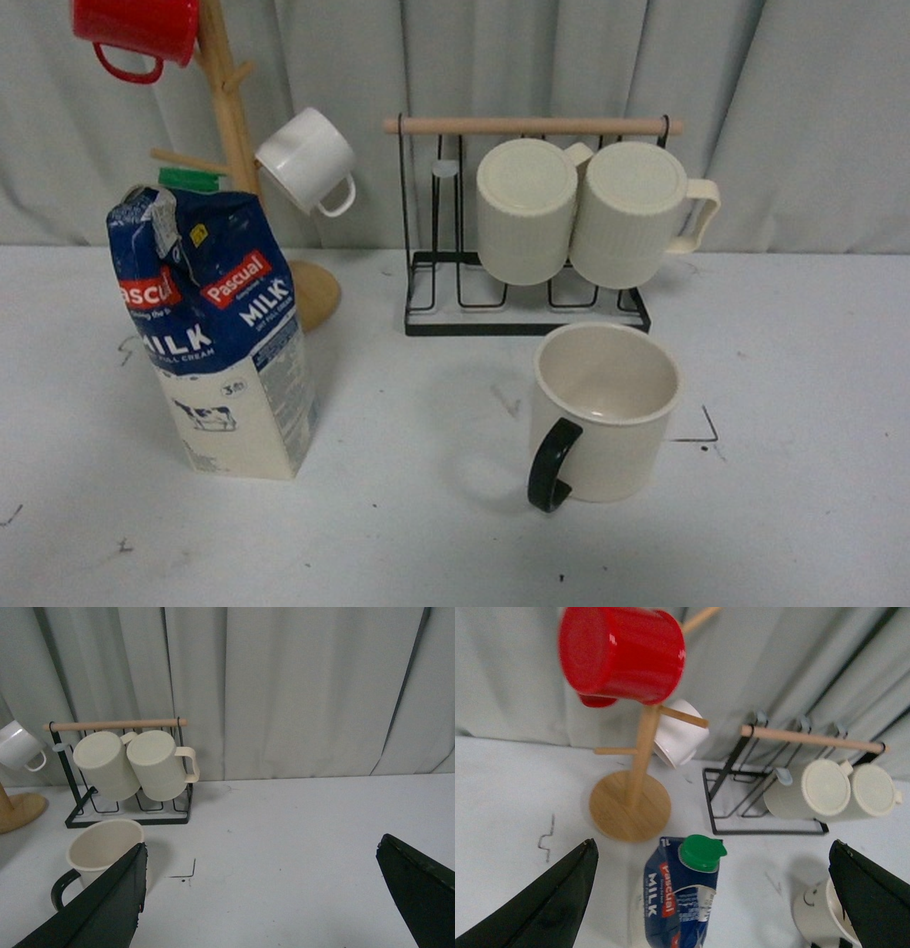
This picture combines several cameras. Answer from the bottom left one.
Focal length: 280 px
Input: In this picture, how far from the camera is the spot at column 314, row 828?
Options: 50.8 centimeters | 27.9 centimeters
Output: 50.8 centimeters
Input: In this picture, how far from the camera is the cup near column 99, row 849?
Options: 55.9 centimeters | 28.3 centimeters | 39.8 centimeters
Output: 39.8 centimeters
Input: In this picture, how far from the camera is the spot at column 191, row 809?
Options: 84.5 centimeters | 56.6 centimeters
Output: 56.6 centimeters
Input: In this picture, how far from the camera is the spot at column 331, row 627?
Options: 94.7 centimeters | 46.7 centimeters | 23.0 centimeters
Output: 46.7 centimeters
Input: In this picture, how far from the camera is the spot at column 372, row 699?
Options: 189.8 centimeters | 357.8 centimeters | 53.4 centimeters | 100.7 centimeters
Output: 53.4 centimeters
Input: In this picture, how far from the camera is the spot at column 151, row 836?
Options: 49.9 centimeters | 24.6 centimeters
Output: 49.9 centimeters
